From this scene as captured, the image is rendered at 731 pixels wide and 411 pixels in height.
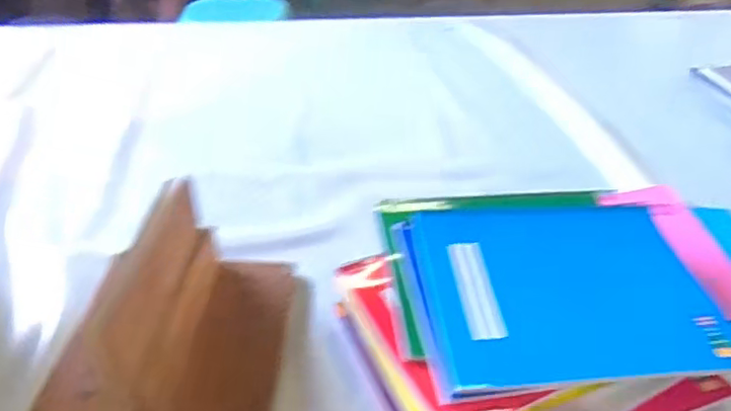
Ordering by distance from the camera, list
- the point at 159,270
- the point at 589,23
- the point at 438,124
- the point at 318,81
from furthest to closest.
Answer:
1. the point at 589,23
2. the point at 318,81
3. the point at 438,124
4. the point at 159,270

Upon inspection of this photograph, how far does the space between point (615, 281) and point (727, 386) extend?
0.12 metres

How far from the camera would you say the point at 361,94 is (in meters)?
0.99

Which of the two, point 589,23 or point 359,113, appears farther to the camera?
point 589,23

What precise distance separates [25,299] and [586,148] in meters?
0.71

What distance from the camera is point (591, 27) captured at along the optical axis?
1131 mm

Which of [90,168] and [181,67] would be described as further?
[181,67]

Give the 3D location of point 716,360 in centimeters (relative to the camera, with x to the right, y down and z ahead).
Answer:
(28.4, 12.7, 50.5)

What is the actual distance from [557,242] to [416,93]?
1.480 feet

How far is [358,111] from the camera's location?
0.95 meters

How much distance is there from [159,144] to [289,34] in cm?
40.3

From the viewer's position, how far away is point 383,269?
0.59 metres

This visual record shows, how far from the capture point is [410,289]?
0.56 metres

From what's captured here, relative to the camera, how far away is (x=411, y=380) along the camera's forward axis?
50.7 centimetres

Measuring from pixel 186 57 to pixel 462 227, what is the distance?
664 mm

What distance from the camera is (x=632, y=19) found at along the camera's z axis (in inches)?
44.16

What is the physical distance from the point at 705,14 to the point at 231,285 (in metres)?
1.03

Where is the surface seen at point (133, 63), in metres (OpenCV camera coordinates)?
(-0.389, -0.238, 1.014)

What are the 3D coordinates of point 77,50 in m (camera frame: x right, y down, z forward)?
(-0.487, -0.263, 1.021)

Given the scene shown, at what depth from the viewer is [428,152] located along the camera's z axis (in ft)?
2.87

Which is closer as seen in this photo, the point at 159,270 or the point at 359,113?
the point at 159,270

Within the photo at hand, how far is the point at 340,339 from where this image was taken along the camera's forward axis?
577mm

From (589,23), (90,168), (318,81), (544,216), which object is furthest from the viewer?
(589,23)
